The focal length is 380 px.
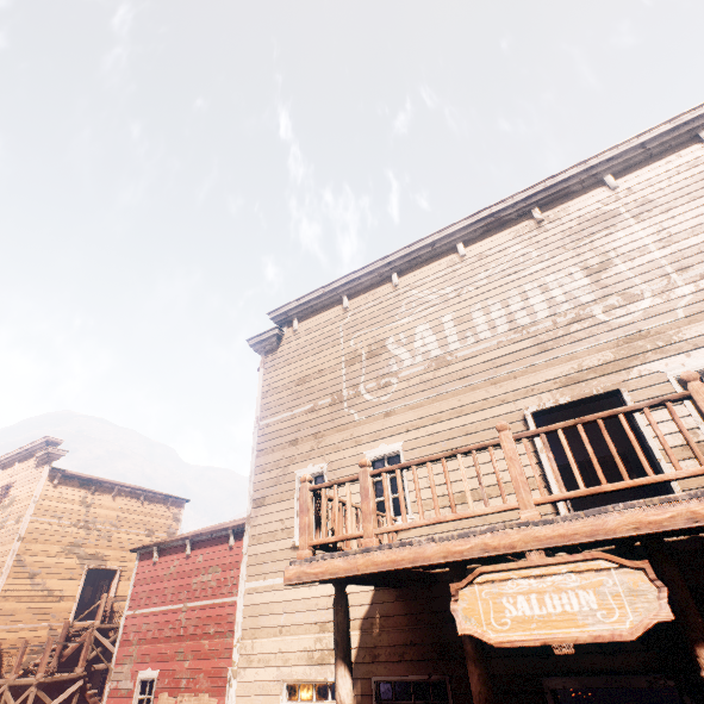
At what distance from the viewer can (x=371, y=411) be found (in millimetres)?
9380

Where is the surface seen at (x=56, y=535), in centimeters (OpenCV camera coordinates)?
(-1373, 853, 1822)

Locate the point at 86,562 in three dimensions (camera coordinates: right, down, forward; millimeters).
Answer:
(-12796, 10167, 18880)

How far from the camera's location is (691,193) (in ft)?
25.5

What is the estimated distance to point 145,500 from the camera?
22.4m

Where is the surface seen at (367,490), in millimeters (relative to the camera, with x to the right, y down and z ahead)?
(209, 1801, 5000)

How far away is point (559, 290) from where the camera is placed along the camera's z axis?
326 inches

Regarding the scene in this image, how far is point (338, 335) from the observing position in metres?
11.2

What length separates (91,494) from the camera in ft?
65.8

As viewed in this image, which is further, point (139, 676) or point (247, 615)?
point (139, 676)

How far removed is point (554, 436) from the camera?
528 inches

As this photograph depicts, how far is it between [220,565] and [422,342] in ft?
34.1

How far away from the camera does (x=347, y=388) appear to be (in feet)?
33.2

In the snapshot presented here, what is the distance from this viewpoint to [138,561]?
15.4 m

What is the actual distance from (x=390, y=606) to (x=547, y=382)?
17.1 ft

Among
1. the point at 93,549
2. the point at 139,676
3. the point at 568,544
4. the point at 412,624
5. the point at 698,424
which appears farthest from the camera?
the point at 93,549

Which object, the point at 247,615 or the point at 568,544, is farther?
the point at 247,615

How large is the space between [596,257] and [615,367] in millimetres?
2679

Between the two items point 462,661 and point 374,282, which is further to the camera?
point 374,282

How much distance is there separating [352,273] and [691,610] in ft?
33.0

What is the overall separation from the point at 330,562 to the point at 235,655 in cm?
572

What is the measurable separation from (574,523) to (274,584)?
720 centimetres

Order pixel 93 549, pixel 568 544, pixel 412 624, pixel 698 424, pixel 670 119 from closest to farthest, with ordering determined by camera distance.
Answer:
1. pixel 568 544
2. pixel 698 424
3. pixel 412 624
4. pixel 670 119
5. pixel 93 549
